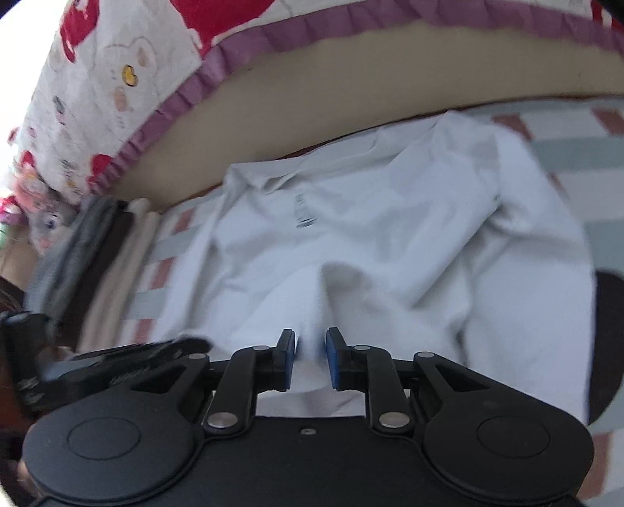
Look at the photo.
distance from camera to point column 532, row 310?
Roughly 7.3 inches.
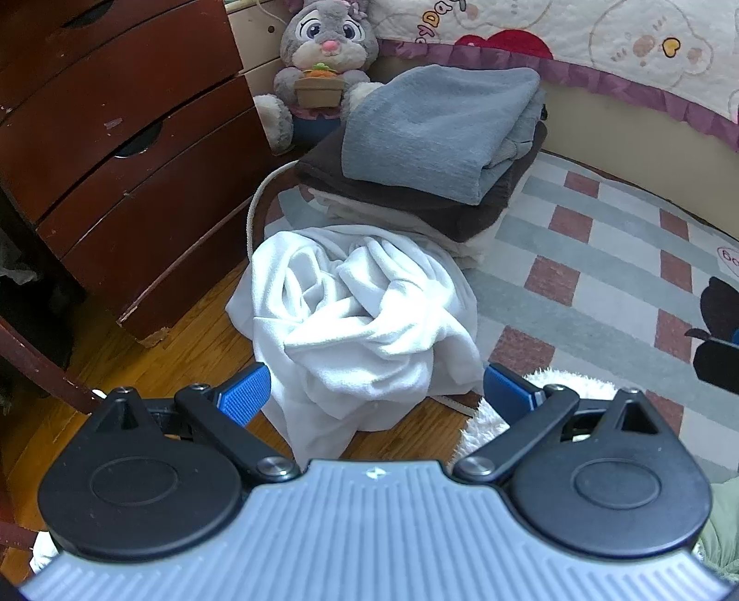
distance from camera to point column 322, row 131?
Roughly 26.7 inches.
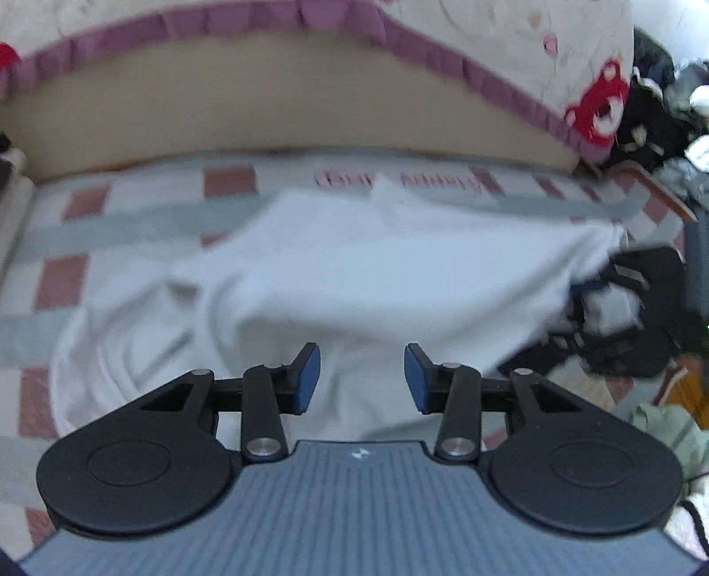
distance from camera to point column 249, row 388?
Roughly 3.3 inches.
